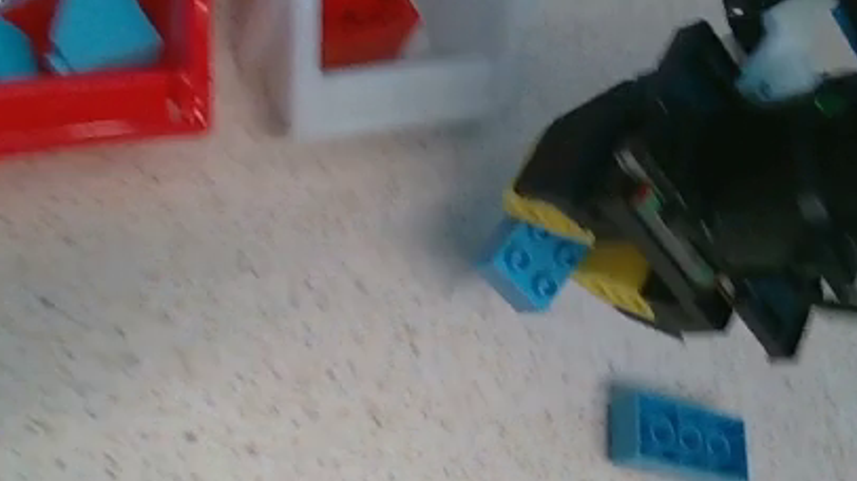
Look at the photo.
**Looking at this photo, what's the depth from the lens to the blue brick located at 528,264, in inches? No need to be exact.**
It's 13 inches away.

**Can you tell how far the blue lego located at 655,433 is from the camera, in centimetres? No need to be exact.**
Maybe 38 centimetres.

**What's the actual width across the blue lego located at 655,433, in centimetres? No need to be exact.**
roughly 3 centimetres

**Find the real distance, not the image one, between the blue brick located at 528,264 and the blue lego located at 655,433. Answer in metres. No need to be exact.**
About 0.11 metres, straight-line.

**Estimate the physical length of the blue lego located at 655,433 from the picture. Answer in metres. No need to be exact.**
I make the blue lego located at 655,433 about 0.07 metres.

